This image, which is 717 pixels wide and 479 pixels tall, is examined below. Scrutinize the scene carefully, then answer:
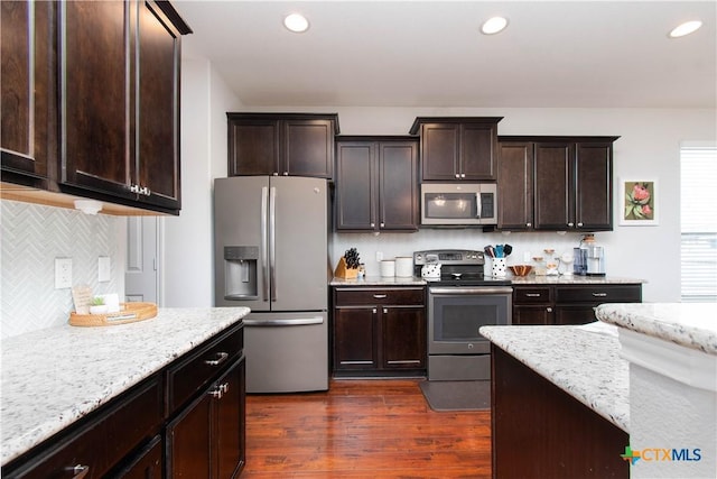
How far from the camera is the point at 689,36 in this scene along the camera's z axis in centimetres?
249

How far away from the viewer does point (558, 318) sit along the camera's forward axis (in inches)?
126

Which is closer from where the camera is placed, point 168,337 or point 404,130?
point 168,337

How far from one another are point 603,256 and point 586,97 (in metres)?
1.69

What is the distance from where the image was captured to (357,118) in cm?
375

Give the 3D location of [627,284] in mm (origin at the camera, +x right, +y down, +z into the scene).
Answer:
(2569, 427, 3203)

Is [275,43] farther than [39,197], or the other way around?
[275,43]

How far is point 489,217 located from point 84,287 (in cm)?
318

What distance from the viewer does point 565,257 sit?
3.73 metres

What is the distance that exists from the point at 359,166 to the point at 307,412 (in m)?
2.22

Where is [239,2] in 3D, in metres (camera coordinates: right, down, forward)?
(-0.74, -1.47, 2.09)

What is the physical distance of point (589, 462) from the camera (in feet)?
2.63

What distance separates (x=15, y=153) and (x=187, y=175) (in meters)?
2.03

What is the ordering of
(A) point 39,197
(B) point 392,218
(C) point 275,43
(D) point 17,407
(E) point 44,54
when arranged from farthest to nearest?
(B) point 392,218
(C) point 275,43
(A) point 39,197
(E) point 44,54
(D) point 17,407

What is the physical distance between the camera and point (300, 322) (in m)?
2.80

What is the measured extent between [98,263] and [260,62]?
2026 millimetres

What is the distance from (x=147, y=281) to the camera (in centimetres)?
283

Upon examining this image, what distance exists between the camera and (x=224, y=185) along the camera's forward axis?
2770 mm

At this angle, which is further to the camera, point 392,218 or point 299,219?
point 392,218

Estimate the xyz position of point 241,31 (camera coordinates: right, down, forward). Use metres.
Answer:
(-0.83, -1.47, 2.38)

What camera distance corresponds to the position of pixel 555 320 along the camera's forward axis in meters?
3.19

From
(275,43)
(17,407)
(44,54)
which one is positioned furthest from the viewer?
(275,43)

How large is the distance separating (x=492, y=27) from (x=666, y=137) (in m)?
3.04
